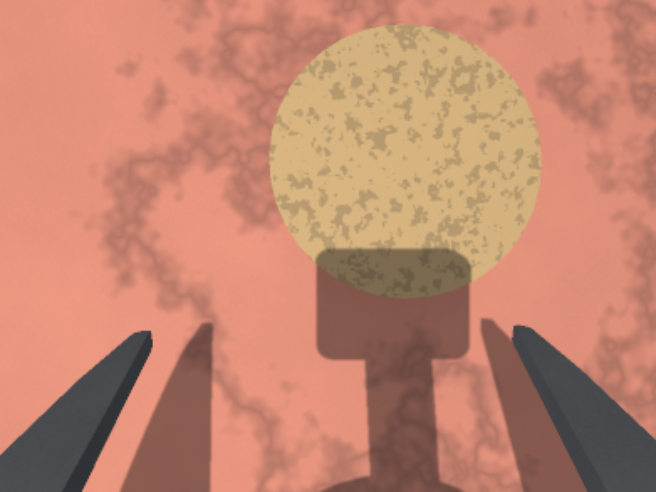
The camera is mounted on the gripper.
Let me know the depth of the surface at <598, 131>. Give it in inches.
8.6 inches.

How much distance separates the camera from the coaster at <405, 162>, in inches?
8.4 inches.

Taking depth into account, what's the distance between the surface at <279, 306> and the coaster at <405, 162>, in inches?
2.6 inches.

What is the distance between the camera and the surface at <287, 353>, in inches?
8.4 inches.

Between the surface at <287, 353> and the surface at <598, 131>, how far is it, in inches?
5.3 inches.

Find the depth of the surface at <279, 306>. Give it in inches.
8.4 inches.

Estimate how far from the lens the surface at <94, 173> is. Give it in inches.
8.4 inches.

